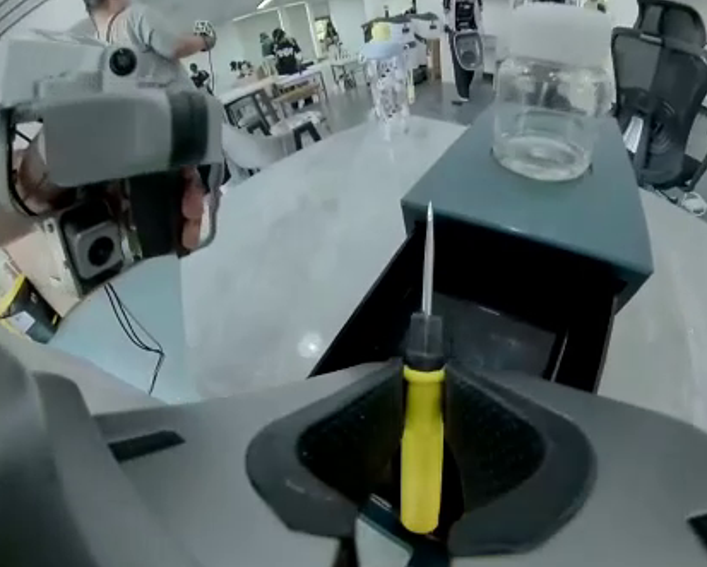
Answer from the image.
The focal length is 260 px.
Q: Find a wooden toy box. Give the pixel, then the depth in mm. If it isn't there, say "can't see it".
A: can't see it
